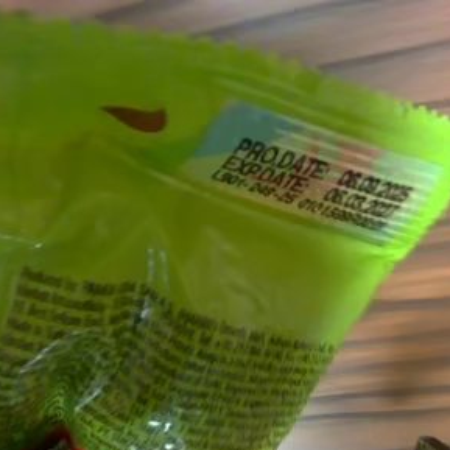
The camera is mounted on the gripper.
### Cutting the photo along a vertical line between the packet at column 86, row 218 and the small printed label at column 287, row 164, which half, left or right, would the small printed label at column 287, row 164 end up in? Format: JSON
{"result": "right"}

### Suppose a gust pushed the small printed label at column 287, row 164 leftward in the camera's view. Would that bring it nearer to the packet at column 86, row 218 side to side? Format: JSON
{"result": "yes"}

